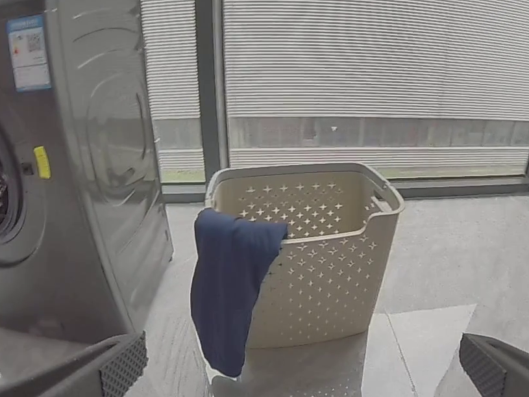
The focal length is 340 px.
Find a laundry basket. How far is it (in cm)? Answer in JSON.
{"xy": [321, 288], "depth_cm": 64.5}
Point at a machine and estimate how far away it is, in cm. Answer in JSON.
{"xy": [10, 138], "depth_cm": 46.8}
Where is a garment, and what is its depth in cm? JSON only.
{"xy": [239, 253], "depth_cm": 53.2}
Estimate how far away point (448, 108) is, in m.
1.317
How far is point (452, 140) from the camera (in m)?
1.376
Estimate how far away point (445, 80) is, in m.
1.270
